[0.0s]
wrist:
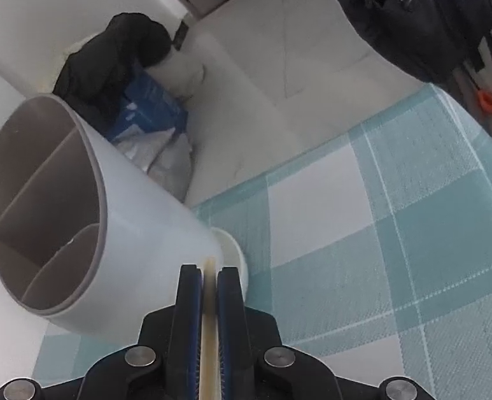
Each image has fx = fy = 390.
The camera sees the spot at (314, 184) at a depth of 27.3 centimeters.
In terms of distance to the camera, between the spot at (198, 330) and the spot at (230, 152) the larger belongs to the spot at (230, 152).
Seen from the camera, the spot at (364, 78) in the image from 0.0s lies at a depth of 99.5 centimeters.
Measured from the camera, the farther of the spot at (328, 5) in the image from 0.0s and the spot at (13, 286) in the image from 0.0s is the spot at (328, 5) in the image from 0.0s.
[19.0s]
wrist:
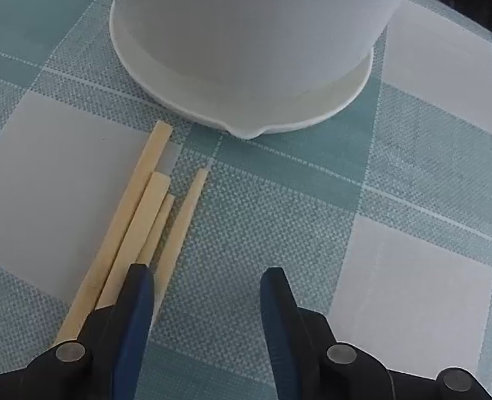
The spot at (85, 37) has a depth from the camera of 15.4 centimeters.
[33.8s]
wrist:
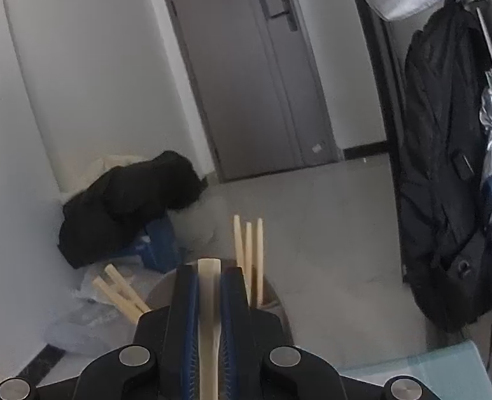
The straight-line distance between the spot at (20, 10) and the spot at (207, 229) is 126.9 centimeters.
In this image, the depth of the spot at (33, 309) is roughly 111.1 centimeters.
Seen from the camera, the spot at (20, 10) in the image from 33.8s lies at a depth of 119.3 centimeters.
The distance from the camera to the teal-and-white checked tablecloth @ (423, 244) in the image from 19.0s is 14.7 centimeters.
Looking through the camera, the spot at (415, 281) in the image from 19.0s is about 14.1 centimeters away.
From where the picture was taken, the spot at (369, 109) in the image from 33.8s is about 235.7 centimeters away.
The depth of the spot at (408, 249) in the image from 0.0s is 19.6 centimeters.
